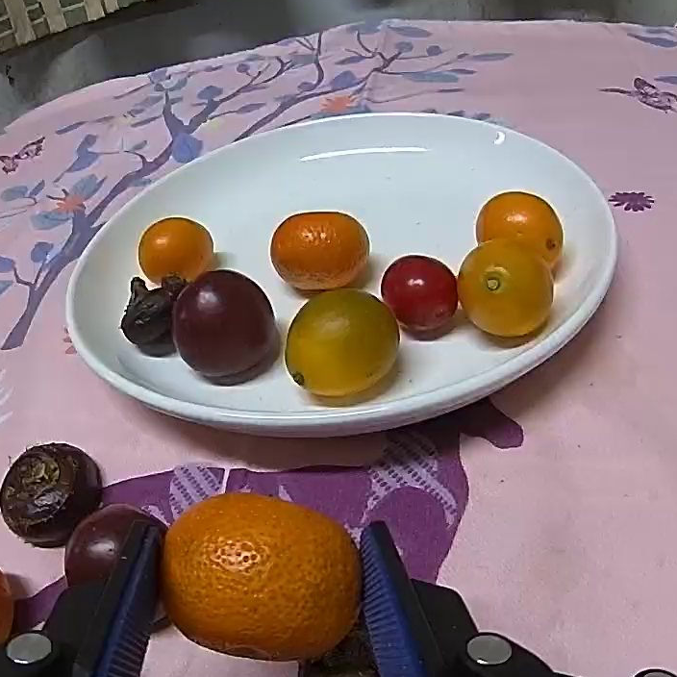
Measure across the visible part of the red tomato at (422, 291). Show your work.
Actual size ≈ 3.1 cm
Edges: (400, 258), (445, 325)
Size in the image = √((445 − 400)² + (325 − 258)²) = 81 px
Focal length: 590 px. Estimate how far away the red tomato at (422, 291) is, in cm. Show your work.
Distance from the camera = focal length × actual size ÷ size in the image = 590 × 3.1 ÷ 81 = 22.6 cm
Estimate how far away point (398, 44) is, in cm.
51.2
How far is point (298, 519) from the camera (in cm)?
11.5
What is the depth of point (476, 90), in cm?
41.3
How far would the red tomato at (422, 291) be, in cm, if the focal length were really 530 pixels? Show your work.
Distance from the camera = focal length × actual size ÷ size in the image = 530 × 3.1 ÷ 81 = 20.3 cm
